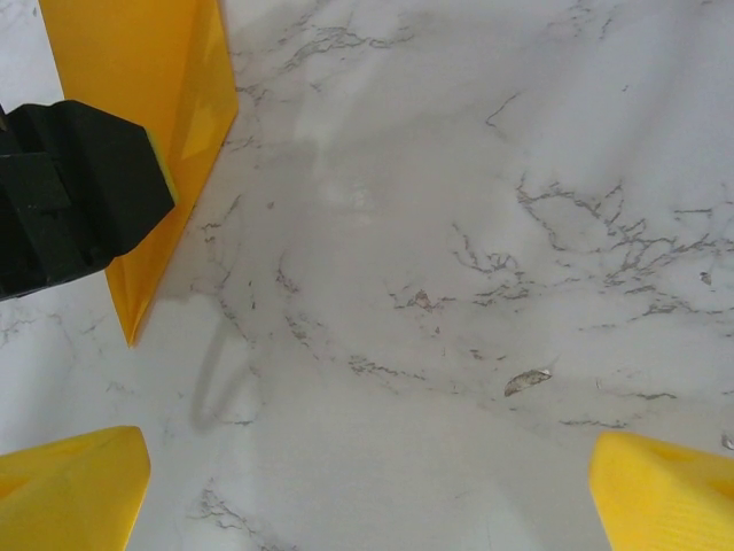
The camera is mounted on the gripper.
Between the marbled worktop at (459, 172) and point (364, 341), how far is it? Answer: 6.9 cm.
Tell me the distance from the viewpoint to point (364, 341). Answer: 16.6 cm.
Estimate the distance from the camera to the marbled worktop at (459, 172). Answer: 15.6 cm.
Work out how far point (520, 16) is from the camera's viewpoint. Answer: 15.3 cm.
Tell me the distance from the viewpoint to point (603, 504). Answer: 8.9 cm.
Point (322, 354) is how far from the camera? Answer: 17.4 cm.
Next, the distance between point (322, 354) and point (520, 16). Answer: 13.9 cm.
